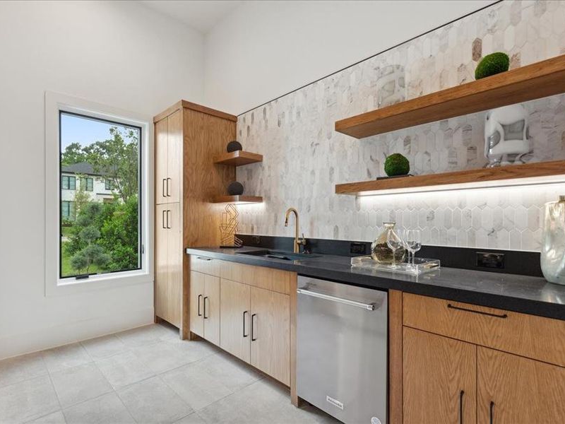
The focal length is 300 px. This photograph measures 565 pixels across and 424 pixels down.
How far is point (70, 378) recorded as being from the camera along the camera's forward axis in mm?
2225

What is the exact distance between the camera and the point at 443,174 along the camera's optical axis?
1.70m

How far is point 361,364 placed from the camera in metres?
1.61

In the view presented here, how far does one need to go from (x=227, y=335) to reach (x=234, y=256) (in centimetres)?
69

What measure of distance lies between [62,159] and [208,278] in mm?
1916

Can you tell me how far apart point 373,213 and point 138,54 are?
3187mm

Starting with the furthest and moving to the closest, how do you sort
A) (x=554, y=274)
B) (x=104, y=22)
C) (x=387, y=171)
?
(x=104, y=22) → (x=387, y=171) → (x=554, y=274)

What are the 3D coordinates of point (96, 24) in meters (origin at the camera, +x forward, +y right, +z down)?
(3.12, -1.97, -1.99)

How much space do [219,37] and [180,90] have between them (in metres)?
0.84

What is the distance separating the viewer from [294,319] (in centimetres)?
199

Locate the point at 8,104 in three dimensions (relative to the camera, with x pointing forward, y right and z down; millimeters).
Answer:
(2565, -2424, -944)

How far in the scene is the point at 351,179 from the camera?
7.96ft

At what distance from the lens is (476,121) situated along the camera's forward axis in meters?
1.87

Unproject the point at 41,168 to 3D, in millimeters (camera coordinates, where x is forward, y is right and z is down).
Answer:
(2738, -2264, -407)

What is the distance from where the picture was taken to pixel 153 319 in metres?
3.48

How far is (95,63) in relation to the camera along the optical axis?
10.2 ft

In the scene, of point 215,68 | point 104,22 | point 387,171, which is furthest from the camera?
point 215,68

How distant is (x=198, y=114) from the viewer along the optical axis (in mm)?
3162

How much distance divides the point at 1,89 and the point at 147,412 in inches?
114

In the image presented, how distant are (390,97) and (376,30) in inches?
27.0

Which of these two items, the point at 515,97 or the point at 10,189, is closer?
the point at 515,97

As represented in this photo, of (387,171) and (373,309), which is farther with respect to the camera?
(387,171)

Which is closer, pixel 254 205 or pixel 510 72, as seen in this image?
pixel 510 72
